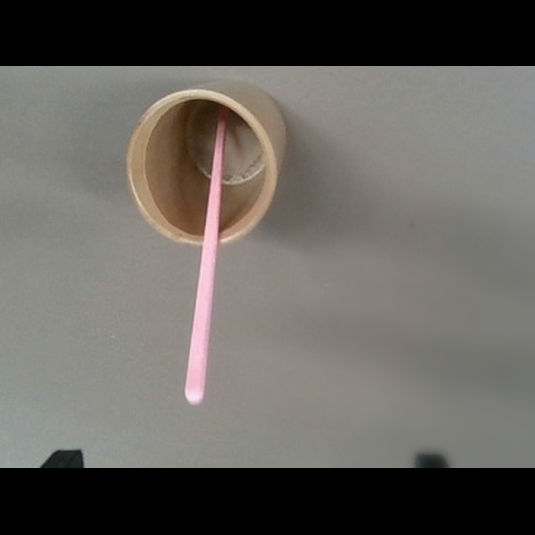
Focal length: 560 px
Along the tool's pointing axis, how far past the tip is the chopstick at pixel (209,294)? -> That'd be 12.1 cm.
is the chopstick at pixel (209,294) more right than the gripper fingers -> no
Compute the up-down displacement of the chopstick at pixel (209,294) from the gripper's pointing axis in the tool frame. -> 3.0 cm up in the tool frame.
